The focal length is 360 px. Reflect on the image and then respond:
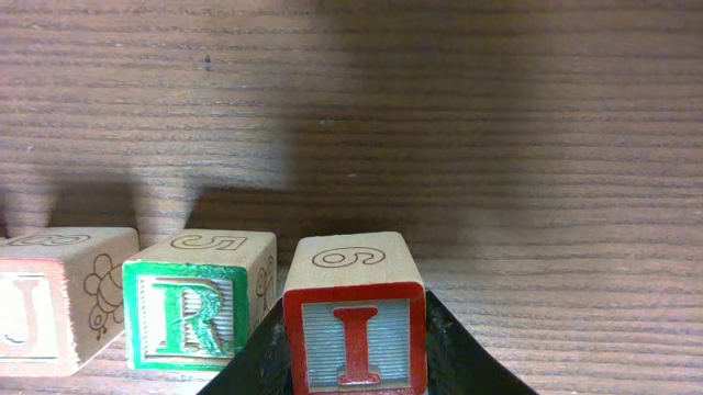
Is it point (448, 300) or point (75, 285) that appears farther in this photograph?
point (448, 300)

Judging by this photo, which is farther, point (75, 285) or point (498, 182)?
point (498, 182)

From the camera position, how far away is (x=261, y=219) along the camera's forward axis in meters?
0.110

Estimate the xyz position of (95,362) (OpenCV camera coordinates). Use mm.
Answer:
(-85, 56, 119)

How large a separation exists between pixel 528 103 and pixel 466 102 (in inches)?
0.73

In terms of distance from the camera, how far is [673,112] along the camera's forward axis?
104 millimetres

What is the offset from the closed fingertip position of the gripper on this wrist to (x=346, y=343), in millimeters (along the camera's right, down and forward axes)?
(0, -3, -18)

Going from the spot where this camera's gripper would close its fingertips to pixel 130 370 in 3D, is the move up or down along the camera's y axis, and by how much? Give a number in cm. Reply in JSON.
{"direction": "down", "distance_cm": 2.4}

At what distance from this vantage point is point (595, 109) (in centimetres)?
10.4

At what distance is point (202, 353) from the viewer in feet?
0.277

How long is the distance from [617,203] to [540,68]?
48mm

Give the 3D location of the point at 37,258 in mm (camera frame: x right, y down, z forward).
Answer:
(-73, 15, 83)

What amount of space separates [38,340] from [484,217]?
0.401 feet

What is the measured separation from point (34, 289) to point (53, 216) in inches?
1.47

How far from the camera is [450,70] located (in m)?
0.103

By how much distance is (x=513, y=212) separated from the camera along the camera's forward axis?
109mm

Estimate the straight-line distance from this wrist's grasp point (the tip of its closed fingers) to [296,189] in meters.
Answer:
0.042

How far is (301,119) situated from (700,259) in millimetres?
131

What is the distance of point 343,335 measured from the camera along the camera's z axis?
0.076 m

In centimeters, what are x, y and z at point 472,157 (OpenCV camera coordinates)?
(3.8, -1.2, 10.7)

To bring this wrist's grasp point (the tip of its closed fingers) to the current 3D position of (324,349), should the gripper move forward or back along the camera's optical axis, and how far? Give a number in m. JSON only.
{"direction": "back", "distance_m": 0.018}

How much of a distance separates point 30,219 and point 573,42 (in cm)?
17.4

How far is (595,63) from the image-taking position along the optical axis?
0.102m

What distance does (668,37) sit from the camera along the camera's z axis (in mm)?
101

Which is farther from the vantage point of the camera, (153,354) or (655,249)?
(655,249)
